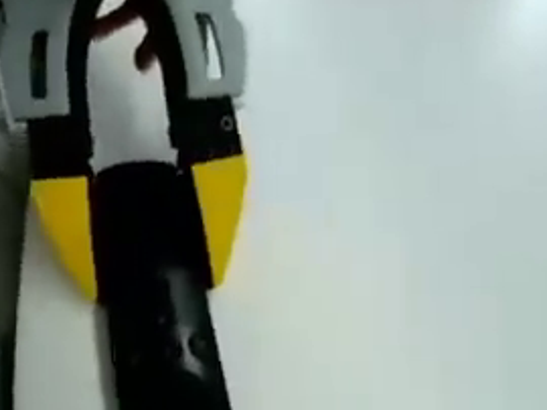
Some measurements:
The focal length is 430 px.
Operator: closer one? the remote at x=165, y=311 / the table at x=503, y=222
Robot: The remote
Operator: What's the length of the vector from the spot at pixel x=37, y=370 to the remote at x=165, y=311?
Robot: ~5.5 cm
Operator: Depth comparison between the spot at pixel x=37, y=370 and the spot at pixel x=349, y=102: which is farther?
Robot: The spot at pixel x=349, y=102
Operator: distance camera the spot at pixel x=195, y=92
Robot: ~14.5 cm
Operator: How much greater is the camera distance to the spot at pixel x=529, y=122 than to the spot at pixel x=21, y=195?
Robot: ~11.0 cm
